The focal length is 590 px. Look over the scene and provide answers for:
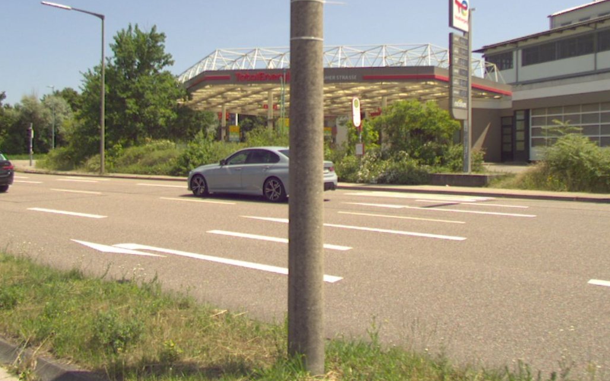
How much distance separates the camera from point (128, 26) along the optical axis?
39502 millimetres

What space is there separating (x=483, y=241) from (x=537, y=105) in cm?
2759

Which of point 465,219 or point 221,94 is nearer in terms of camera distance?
point 465,219

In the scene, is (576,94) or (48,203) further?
(576,94)

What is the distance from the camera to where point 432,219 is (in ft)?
39.0

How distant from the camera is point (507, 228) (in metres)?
10.5

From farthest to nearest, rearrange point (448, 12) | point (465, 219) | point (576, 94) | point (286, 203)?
point (576, 94)
point (448, 12)
point (286, 203)
point (465, 219)

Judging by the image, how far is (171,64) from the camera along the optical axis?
39019mm

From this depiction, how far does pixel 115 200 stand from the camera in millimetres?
16615

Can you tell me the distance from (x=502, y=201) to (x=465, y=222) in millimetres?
5643

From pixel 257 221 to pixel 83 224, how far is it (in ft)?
11.0

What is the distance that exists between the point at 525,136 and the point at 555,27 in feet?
142

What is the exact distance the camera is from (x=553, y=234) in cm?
1002

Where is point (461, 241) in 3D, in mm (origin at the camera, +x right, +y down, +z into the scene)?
(2343, 725, 9266)

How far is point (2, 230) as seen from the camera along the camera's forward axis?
1021 cm

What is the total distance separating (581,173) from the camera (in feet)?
63.3

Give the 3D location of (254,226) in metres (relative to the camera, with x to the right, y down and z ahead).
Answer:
(-0.94, 0.63, 10.90)

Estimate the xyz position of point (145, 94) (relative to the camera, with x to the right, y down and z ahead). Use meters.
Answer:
(-10.01, -5.84, 35.85)

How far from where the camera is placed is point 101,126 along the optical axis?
36.5 meters

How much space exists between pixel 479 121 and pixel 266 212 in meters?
31.6

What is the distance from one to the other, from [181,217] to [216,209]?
155 centimetres

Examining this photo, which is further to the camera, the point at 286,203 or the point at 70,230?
the point at 286,203

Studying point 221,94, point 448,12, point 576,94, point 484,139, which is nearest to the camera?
point 448,12
